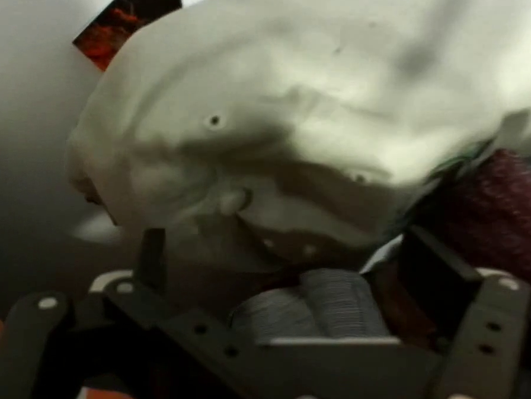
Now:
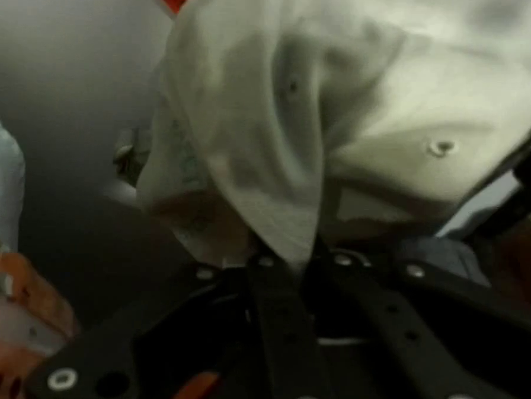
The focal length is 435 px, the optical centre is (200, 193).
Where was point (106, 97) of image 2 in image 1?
[53, 146]
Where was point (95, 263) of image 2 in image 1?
hidden
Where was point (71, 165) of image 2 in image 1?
[21, 206]
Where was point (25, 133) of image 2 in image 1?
out of view
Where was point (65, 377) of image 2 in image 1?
on the gripper
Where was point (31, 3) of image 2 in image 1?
out of view
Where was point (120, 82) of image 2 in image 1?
[66, 134]
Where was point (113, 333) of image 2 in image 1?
on the gripper
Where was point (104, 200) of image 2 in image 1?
[52, 240]
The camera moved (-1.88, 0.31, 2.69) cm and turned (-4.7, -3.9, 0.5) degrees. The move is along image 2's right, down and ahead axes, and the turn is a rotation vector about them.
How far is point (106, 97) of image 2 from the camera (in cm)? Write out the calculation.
In image 1: (53, 146)
Lens distortion: small
Without the rotation = (53, 146) rotated by (4.7, 3.9, -0.5) degrees = (83, 112)
Shift in x = 83 - 106 = -23 px
Pixels from centre = 83 - 200 = -117 px
Depth = (focal length * move right - pixels from centre * move ahead) / shift = (435 * (-1.88) - (-117) * 2.69) / (-23) = (-817.8 - (-314.73)) / (-23) = -503.07 / (-23) = 21.9 cm
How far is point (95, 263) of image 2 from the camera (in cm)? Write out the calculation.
In image 1: hidden, so can't triangulate
Depth ≈ 32.5 cm
